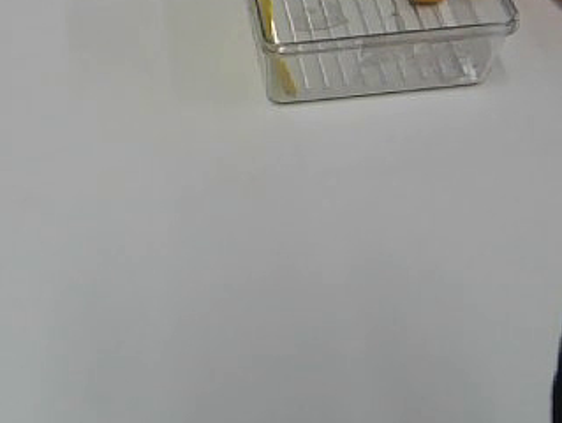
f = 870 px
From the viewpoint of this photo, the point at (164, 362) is 38.1 cm away.
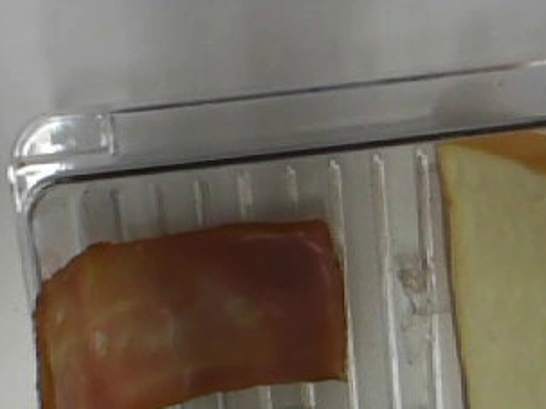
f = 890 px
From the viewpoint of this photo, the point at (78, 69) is 21.6 cm away.
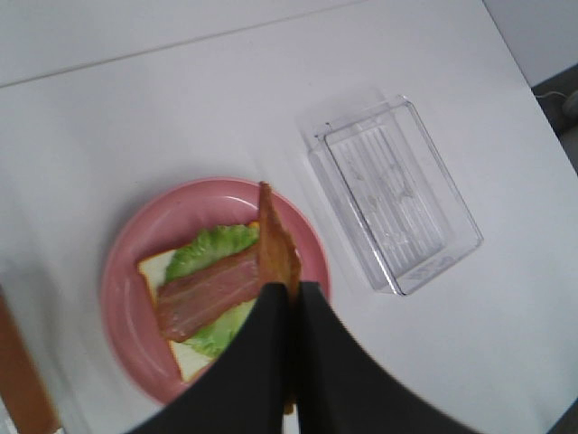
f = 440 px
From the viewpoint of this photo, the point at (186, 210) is 42.3 cm away.
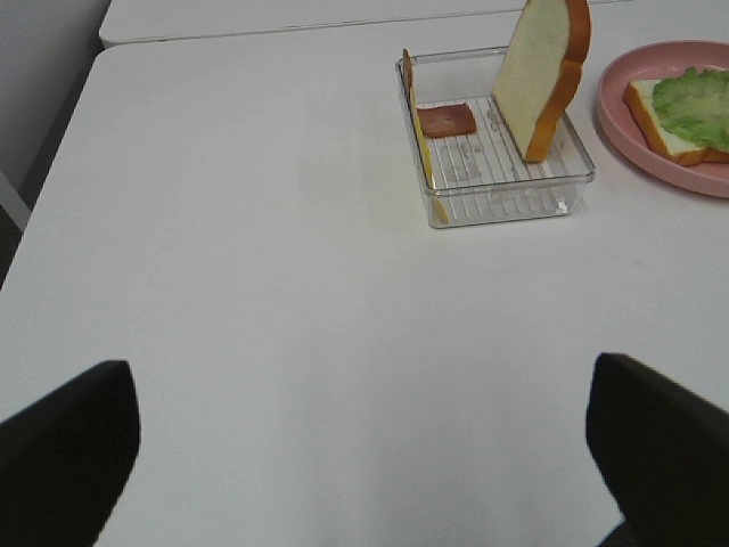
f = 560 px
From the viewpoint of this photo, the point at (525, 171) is 51.0 cm away.
